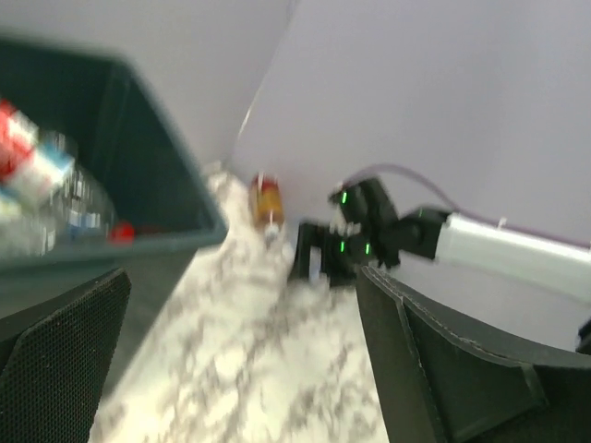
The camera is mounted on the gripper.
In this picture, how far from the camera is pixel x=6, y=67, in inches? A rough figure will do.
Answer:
about 16 inches
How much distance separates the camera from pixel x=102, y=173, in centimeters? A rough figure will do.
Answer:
about 51 centimeters
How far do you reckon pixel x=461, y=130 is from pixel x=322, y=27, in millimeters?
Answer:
about 353 millimeters
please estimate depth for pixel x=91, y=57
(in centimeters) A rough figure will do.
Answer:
about 46 centimeters
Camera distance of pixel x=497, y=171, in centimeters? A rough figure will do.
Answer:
about 76 centimeters
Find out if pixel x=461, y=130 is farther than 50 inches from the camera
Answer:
no
